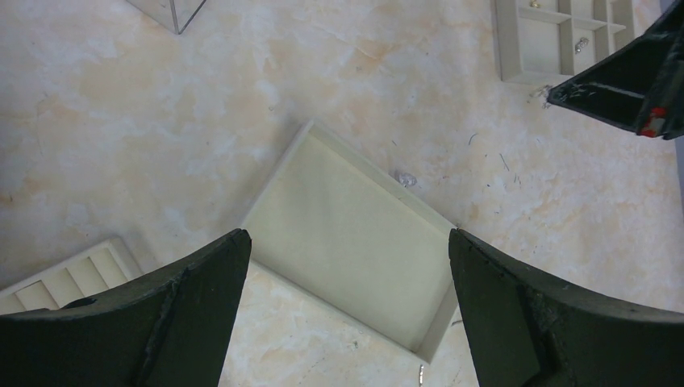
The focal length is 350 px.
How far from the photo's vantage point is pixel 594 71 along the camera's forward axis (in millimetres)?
269

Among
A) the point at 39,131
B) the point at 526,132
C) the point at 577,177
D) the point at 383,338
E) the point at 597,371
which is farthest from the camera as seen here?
the point at 577,177

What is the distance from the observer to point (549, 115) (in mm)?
452

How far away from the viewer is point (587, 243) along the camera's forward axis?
470 millimetres

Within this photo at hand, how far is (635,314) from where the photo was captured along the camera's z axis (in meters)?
0.061

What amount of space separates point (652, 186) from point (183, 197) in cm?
65.2

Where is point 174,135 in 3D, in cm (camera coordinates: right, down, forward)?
(-14.2, -4.8, 28.5)

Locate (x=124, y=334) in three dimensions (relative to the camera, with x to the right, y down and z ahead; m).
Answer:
(-0.043, 0.027, 0.066)

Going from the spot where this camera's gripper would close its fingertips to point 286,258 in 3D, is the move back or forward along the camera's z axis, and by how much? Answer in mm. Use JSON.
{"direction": "forward", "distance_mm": 164}

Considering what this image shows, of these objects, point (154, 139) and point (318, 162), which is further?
point (318, 162)

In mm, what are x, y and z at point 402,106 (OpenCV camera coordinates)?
(57, -93, 368)

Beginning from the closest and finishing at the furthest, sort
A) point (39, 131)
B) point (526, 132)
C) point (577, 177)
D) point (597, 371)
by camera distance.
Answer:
1. point (597, 371)
2. point (39, 131)
3. point (526, 132)
4. point (577, 177)

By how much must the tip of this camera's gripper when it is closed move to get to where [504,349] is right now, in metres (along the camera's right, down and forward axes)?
(0.043, 0.024, -0.054)

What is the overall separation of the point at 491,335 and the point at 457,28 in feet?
1.270

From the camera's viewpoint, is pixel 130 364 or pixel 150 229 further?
pixel 150 229

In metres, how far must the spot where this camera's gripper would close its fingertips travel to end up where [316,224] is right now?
0.178

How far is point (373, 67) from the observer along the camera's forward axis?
0.357m

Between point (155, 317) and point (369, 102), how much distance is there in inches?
12.12

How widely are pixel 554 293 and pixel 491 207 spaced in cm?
35.1

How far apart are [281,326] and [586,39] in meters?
0.544

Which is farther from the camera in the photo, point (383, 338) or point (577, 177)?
point (577, 177)

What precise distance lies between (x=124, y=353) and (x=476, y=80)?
0.426 meters

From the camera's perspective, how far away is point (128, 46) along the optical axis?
275 mm

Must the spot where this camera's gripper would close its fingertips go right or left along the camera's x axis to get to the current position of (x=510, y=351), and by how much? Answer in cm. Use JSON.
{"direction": "right", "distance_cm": 4.4}

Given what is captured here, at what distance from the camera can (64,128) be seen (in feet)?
0.841

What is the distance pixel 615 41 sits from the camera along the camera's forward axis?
499 millimetres

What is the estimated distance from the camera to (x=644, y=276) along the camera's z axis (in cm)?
51.4
